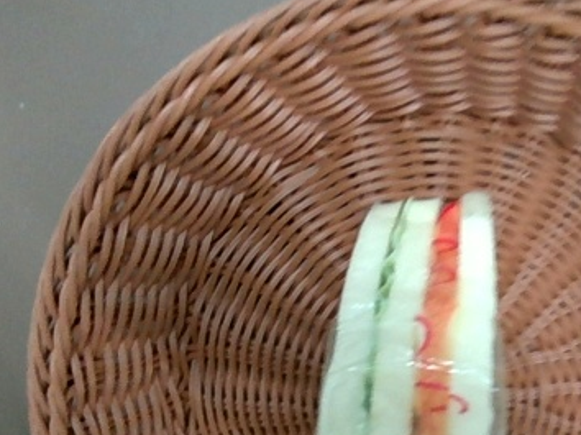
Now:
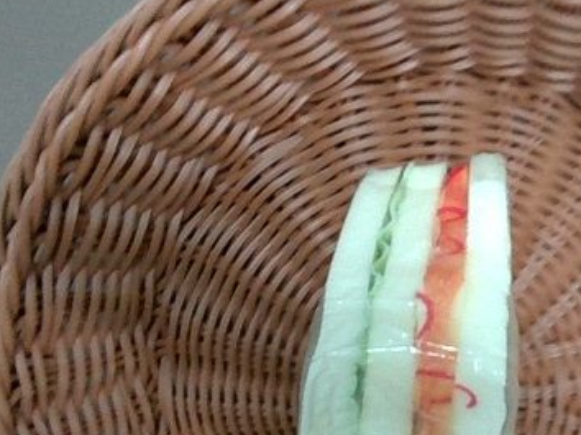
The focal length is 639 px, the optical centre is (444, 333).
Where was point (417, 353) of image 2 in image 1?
[418, 367]
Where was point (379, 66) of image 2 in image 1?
[387, 108]
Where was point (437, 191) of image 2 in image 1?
[433, 224]
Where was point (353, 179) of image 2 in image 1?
[363, 206]
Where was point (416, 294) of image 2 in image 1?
[416, 317]
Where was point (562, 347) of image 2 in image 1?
[544, 354]
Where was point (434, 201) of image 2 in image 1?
[430, 233]
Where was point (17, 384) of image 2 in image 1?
[72, 383]
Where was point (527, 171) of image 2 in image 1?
[515, 200]
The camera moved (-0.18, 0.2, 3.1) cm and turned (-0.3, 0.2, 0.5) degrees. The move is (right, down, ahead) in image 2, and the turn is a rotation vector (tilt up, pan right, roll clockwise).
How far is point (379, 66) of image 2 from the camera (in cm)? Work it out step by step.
Match in image 1: (387, 108)
Lens distortion: small
With the camera's turn undone = (387, 108) rotated by (0.3, -0.2, -0.5) degrees = (383, 105)
Disparity in y = 105 - 66 = 39 px
Pixels from centre = 105 - 333 = -228 px
Depth = (focal length * move down - pixels from centre * move ahead) / disparity = (639 * 0.2 - (-228) * 3.1) / 39 = (127.8 - (-706.8)) / 39 = 834.6 / 39 = 21.4 cm
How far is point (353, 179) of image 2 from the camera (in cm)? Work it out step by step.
Match in image 1: (363, 206)
Lens distortion: small
With the camera's turn undone = (363, 206) rotated by (0.3, -0.2, -0.5) degrees = (360, 203)
Disparity in y = 203 - 179 = 24 px
Pixels from centre = 203 - 333 = -130 px
Depth = (focal length * move down - pixels from centre * move ahead) / disparity = (639 * 0.2 - (-130) * 3.1) / 24 = (127.8 - (-403)) / 24 = 530.8 / 24 = 22.1 cm
